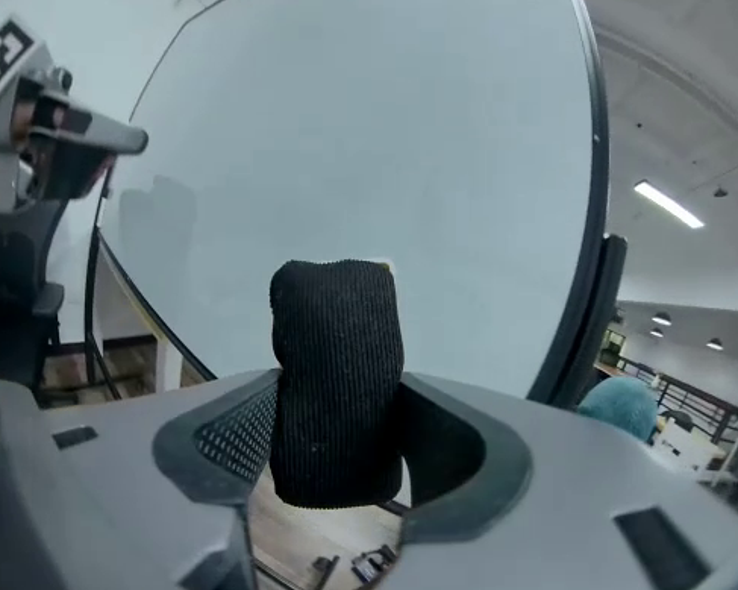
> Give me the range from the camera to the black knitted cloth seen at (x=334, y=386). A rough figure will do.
10 cm
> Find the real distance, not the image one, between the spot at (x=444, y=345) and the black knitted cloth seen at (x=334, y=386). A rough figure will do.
13 cm
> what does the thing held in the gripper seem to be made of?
it looks like black ribbed fabric, maybe a knit.
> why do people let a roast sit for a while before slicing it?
resting helps the meat hold on to its juices so it stays moist when you cut it.
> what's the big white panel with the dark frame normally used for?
writing and drawing with markers
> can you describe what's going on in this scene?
a grey gripper is holding a black ribbed fabric item in front of a large whiteboard. part of another mechanical device shows at the left edge. on the right you can see an indoor space with ceiling lights and a dark railing.
